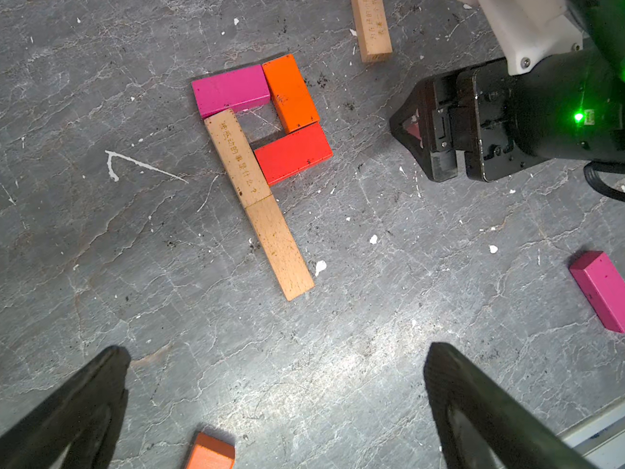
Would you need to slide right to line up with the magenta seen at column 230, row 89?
No

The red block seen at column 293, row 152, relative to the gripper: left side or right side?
The red block seen at column 293, row 152? right.

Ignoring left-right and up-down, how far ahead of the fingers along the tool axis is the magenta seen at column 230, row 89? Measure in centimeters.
20.8 centimeters ahead.

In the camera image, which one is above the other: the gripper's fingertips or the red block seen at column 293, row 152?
The red block seen at column 293, row 152 appears above the gripper's fingertips in the camera image.

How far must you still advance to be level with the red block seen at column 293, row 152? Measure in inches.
7.3 inches more.

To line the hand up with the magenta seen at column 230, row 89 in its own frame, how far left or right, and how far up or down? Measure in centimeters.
It's 4.0 centimeters left and 3.7 centimeters up.

